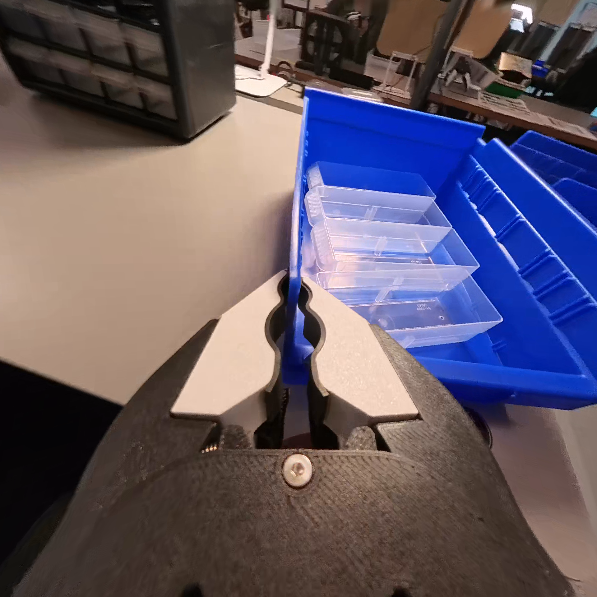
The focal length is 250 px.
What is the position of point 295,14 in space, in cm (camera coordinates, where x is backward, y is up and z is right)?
(-216.9, 245.9, -2.3)

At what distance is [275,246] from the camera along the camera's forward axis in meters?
0.26

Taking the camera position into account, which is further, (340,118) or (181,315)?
(340,118)

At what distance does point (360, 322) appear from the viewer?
97 mm

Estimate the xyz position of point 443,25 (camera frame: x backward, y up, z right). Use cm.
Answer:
(-49.8, 54.2, 28.8)

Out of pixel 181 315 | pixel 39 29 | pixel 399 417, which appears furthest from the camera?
pixel 39 29

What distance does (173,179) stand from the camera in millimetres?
304

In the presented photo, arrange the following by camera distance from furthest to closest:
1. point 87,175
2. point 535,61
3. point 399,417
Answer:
point 535,61, point 87,175, point 399,417

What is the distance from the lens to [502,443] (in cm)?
18.0

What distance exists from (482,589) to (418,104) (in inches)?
30.86

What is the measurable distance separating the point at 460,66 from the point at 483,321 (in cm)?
205.9

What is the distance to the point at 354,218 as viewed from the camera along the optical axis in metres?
0.29

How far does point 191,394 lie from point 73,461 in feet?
0.91

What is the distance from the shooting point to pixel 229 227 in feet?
0.89

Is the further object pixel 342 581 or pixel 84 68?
pixel 84 68

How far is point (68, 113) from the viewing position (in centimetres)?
35.4

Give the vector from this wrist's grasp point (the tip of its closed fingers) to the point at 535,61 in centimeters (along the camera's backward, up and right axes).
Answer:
(-242.9, 243.0, 244.9)

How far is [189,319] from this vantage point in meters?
0.20

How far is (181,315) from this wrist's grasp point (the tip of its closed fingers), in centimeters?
10.6

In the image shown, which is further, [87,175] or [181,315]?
[87,175]

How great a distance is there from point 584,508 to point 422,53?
1.94 m

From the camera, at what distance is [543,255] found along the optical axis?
0.20m

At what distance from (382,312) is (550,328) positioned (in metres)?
0.12

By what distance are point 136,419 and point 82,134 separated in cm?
43.5

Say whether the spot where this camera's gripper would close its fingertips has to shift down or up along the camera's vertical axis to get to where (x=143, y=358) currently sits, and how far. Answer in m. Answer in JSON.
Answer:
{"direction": "down", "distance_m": 0.056}

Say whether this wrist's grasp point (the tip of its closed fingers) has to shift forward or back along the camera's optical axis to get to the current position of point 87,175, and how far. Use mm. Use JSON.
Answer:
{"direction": "forward", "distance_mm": 128}

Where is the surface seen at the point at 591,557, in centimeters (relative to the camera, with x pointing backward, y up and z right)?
(-14.8, -15.3, 17.3)
